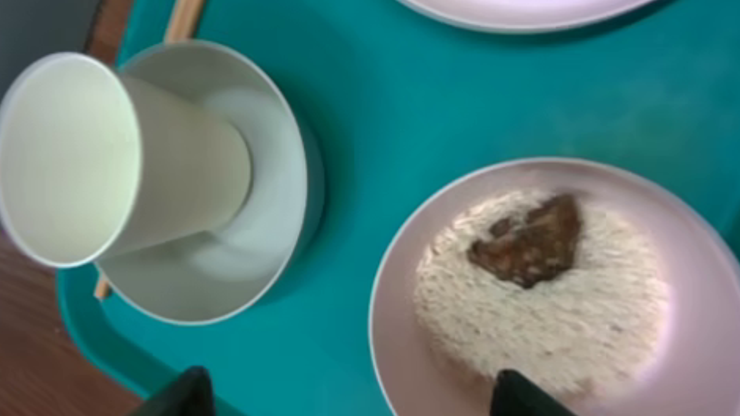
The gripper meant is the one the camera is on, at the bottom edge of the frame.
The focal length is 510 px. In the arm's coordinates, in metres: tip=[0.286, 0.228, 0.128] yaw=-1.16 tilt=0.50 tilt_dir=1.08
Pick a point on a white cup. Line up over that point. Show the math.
White cup: at (122, 172)
Spot straight below the gripper: (441, 289)
Error right in the image ≈ -0.100 m
Error up in the image ≈ 0.044 m
Image right, in the arm's axes = (cos(yaw), sin(yaw)) = (cos(-1.16), sin(-1.16)) = (0.399, -0.917)
Image up, in the arm's axes = (-sin(yaw), cos(yaw)) = (0.917, 0.399)
Move = error right * image right + error up * image up = -0.100 * (0.399, -0.917) + 0.044 * (0.917, 0.399) = (0.000, 0.109) m
Goal = tip + move = (0.286, 0.228) + (0.000, 0.109) = (0.286, 0.337) m
Length of the move = sqrt(0.000^2 + 0.109^2) = 0.109 m
Lined up to begin with (within 0.02 m)? 0.109 >= 0.02, so no
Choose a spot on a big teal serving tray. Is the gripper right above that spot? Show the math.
Big teal serving tray: at (695, 92)
Spot straight below the gripper: (441, 289)
Error right in the image ≈ 0.091 m
Error up in the image ≈ 0.075 m
Image right, in the arm's axes = (cos(yaw), sin(yaw)) = (cos(-1.16), sin(-1.16)) = (0.399, -0.917)
Image up, in the arm's axes = (-sin(yaw), cos(yaw)) = (0.917, 0.399)
Move = error right * image right + error up * image up = 0.091 * (0.399, -0.917) + 0.075 * (0.917, 0.399) = (0.105, -0.054) m
Goal = tip + move = (0.286, 0.228) + (0.105, -0.054) = (0.391, 0.174) m
Length of the move = sqrt(0.105^2 + (-0.054)^2) = 0.118 m
Lined up (within 0.02 m)? 0.118 >= 0.02, so no
